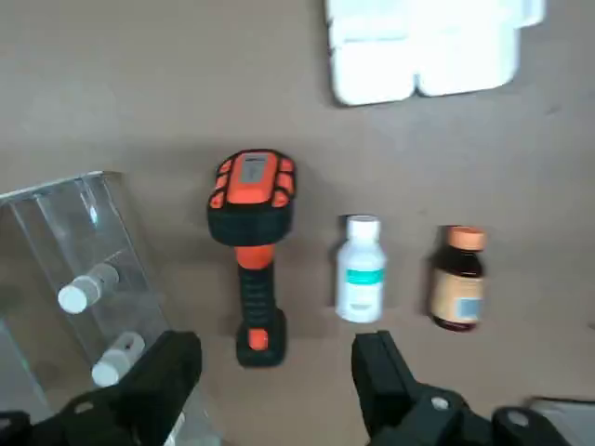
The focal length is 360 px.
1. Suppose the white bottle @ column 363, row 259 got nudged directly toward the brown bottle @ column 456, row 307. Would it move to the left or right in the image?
right
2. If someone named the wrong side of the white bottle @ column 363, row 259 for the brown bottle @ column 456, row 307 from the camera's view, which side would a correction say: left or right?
right
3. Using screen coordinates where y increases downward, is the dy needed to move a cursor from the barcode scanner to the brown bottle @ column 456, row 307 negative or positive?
positive
